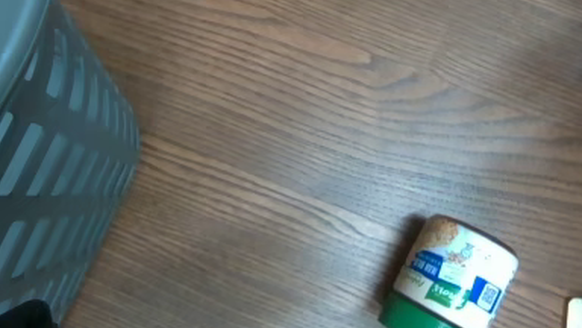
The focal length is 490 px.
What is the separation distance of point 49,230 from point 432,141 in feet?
0.90

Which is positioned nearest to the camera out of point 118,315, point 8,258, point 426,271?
point 8,258

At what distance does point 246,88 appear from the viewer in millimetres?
382

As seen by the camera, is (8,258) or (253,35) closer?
(8,258)

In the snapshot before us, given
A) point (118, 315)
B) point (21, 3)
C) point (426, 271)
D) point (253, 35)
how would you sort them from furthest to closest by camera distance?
1. point (253, 35)
2. point (118, 315)
3. point (426, 271)
4. point (21, 3)

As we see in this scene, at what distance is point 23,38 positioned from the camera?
10.0cm

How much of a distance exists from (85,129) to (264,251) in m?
0.19

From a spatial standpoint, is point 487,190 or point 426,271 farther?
point 487,190

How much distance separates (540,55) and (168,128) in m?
0.30

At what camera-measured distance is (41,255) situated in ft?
0.74

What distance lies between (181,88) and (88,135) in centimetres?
16.6

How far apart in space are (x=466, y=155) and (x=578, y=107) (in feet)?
0.34

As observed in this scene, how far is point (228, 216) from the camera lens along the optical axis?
1.219 feet

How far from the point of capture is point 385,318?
32.5cm

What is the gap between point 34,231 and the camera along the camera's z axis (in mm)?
203

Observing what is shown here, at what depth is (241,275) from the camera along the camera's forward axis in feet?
1.21

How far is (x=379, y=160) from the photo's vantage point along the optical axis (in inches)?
14.90

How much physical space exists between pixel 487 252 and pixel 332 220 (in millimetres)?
114

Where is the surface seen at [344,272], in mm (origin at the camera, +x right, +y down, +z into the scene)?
(41, 81, 369)

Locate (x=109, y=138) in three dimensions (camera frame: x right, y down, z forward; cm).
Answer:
(-9.3, -1.3, 25.5)

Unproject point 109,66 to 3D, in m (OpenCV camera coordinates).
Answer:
(-0.139, -0.075, 0.381)

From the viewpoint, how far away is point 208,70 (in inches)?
15.07

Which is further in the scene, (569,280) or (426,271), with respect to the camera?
(569,280)
